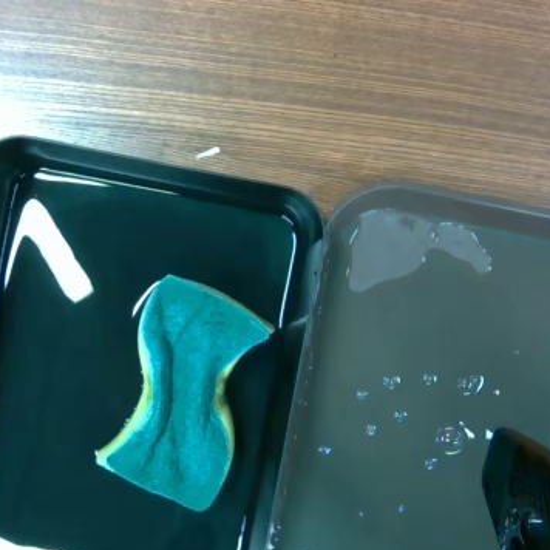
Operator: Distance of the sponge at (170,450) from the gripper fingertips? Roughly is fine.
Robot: 0.19 m
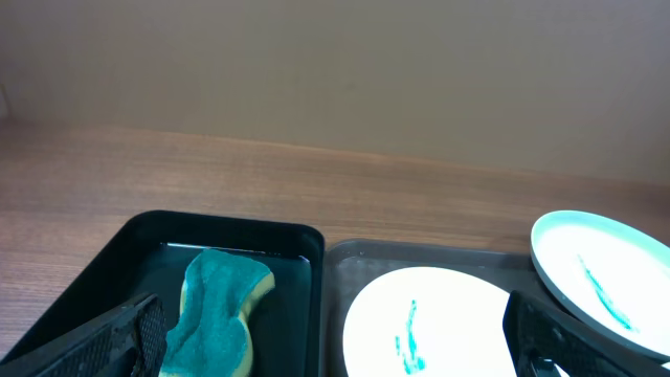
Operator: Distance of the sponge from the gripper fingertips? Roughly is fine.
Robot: 0.21 m
